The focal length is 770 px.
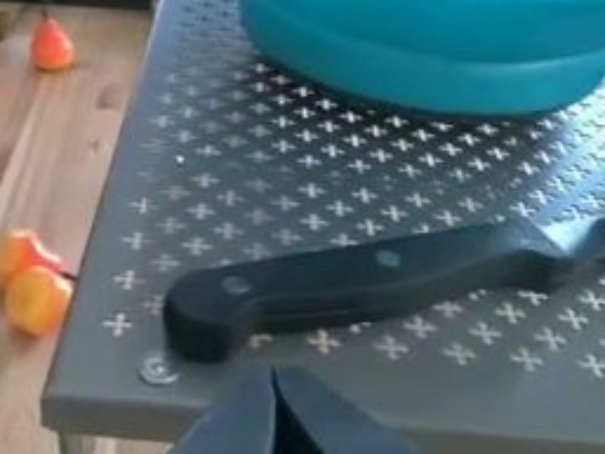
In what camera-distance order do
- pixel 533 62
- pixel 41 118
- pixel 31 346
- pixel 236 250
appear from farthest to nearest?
pixel 41 118 → pixel 31 346 → pixel 533 62 → pixel 236 250

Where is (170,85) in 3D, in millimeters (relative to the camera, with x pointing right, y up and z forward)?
(-46, 49, 265)

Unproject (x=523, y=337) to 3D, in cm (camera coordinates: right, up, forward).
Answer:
(5.2, -2.7, 18.8)

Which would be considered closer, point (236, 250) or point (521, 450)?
point (521, 450)

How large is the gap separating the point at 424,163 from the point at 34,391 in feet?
0.632

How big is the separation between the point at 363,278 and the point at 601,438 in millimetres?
60

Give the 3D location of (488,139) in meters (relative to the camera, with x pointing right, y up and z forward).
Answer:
(0.060, 0.028, 0.261)

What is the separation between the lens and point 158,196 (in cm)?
21.1

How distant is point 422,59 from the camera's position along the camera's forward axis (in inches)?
9.68

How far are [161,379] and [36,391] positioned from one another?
0.183 m

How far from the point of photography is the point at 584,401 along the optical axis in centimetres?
17.5

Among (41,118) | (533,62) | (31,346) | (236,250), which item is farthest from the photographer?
(41,118)

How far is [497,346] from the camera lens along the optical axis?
0.606 ft

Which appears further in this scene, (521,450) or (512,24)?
(512,24)

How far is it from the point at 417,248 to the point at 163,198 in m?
0.070

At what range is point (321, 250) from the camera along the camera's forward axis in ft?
0.610

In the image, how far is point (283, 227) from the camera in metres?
0.206

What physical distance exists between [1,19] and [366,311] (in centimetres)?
50.5

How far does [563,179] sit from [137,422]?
15.6 cm

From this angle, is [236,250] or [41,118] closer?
[236,250]

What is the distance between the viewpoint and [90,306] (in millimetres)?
174

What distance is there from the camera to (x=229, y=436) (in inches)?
3.11

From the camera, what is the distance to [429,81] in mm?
252
